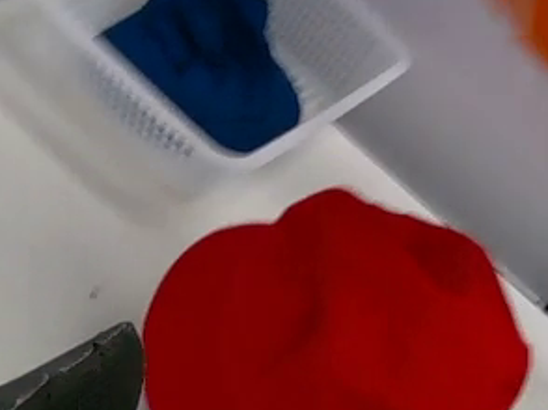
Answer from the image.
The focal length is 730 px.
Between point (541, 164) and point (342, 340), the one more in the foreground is point (342, 340).
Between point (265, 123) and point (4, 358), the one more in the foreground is point (4, 358).
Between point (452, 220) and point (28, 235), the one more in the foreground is point (28, 235).
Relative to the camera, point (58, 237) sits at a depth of 0.607 m.
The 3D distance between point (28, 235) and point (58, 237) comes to 0.022 m.
